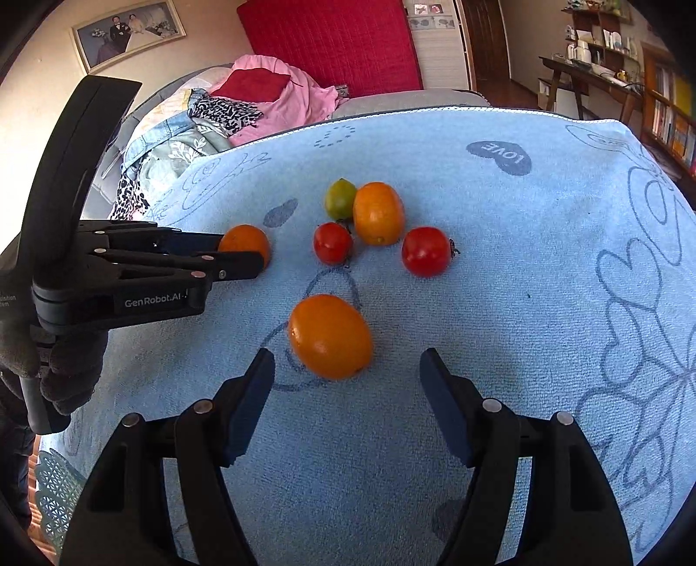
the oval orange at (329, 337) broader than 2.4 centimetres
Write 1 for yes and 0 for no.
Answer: 1
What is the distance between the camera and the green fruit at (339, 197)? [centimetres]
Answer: The green fruit at (339, 197) lies at roughly 18 centimetres from the camera.
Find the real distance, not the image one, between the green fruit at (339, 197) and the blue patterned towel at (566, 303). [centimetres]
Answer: The distance separating the green fruit at (339, 197) and the blue patterned towel at (566, 303) is roughly 16 centimetres.
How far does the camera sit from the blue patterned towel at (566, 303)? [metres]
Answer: From the lens, the blue patterned towel at (566, 303) is about 0.11 metres away.
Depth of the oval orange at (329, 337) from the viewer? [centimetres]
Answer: The range from the camera to the oval orange at (329, 337) is 11 centimetres.
